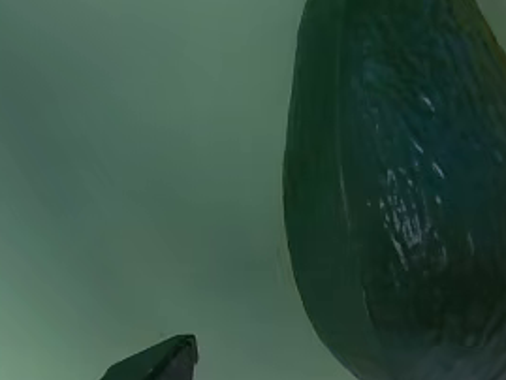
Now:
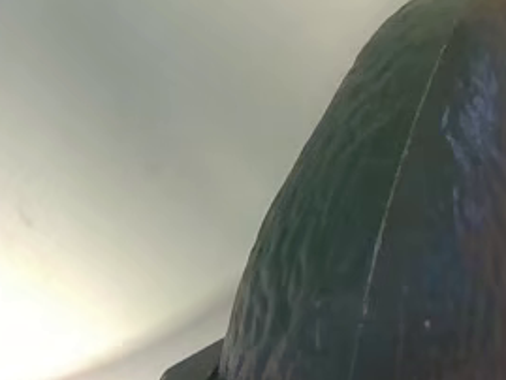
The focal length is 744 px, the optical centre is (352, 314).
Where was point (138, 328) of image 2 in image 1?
out of view
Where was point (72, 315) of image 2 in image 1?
out of view
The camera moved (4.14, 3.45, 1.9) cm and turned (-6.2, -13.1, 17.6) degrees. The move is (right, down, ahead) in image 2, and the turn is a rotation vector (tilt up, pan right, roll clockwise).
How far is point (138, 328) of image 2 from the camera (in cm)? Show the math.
Same point in image 1: out of view, so can't triangulate
Estimated depth ≈ 17.1 cm
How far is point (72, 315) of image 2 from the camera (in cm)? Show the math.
Same point in image 1: out of view, so can't triangulate
Estimated depth ≈ 16.5 cm
